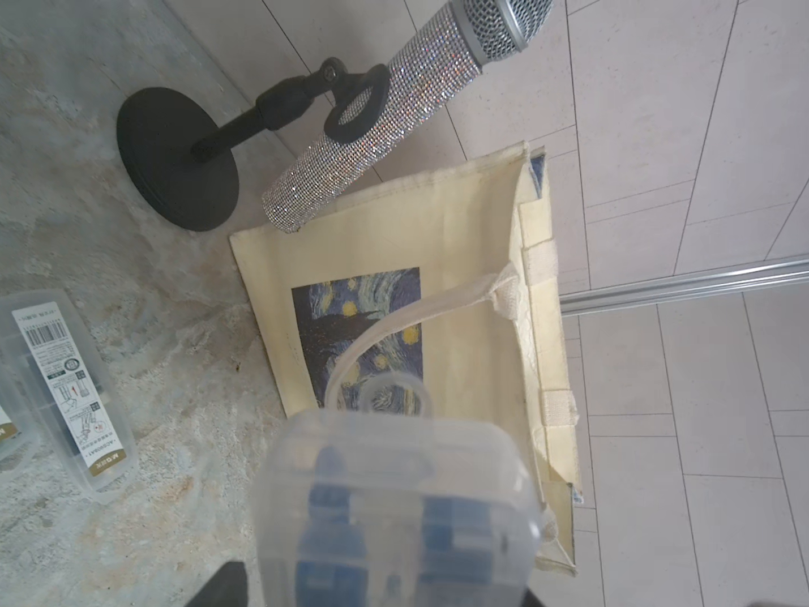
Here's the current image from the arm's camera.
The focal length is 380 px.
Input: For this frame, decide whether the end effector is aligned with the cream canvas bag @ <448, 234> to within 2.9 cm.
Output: No
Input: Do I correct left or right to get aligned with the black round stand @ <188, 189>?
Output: Left
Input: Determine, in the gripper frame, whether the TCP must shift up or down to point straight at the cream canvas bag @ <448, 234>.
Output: Up
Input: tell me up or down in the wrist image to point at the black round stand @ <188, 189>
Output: Up
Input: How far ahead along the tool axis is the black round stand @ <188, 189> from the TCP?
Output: 30.1 cm
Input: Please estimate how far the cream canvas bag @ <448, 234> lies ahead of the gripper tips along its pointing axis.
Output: 23.0 cm
